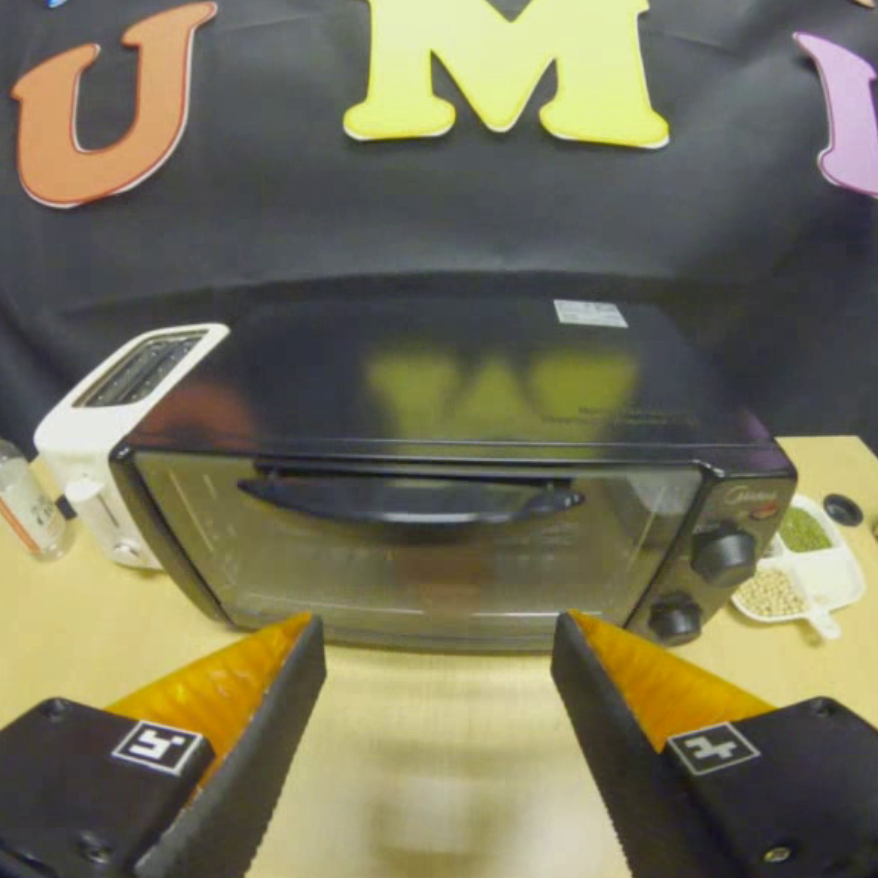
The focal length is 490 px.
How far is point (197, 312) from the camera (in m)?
0.53
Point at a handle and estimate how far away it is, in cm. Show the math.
Pixel: (361, 499)
Edges: (254, 496), (569, 508)
Apparent span = √((569 - 254)² + (508 - 496)²) = 315 px
True span ≈ 13.6 cm
Depth = focal length · true span / apparent span = 490 · 13.6 / 315 = 21.2 cm
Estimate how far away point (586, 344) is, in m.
0.29
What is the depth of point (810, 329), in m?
0.52
